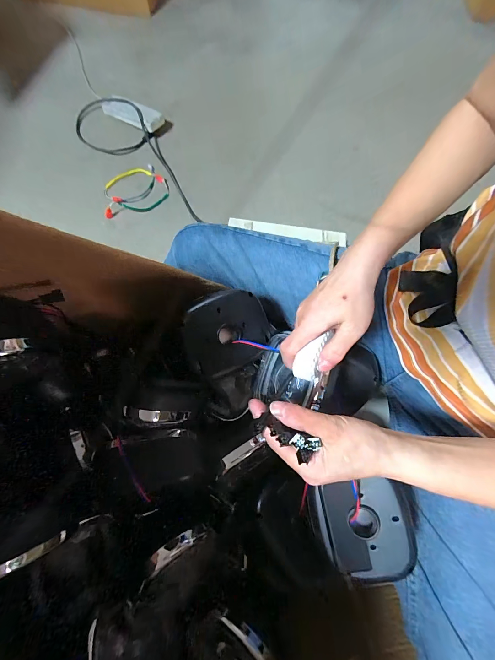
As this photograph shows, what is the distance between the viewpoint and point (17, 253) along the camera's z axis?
230 millimetres

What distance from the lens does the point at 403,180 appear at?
0.906ft

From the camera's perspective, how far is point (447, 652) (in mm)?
278

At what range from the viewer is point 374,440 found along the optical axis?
21.7 centimetres

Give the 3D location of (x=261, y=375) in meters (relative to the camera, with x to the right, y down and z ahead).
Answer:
(0.019, 0.060, 0.384)

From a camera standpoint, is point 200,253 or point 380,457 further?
point 200,253

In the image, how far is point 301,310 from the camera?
281 millimetres

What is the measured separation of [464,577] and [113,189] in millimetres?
1087

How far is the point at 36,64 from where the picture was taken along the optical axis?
2.917ft

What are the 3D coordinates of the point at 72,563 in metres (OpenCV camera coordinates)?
(-0.193, 0.257, 0.318)

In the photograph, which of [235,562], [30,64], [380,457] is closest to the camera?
[380,457]

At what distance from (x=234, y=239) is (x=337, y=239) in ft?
1.30

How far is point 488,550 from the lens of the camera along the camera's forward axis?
297mm

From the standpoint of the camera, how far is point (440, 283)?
1.047 feet

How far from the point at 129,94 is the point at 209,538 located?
1.28m

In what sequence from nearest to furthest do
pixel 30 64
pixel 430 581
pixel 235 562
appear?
1. pixel 430 581
2. pixel 235 562
3. pixel 30 64

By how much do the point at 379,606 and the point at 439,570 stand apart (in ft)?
0.26

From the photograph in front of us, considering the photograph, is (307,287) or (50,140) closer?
(307,287)

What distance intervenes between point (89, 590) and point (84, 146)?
3.610ft

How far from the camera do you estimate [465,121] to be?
25.6 centimetres

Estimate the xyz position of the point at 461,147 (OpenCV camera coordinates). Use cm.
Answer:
(19.0, -16.2, 25.7)

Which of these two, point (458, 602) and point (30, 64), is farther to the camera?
point (30, 64)

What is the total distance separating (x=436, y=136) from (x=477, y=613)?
1.507 feet
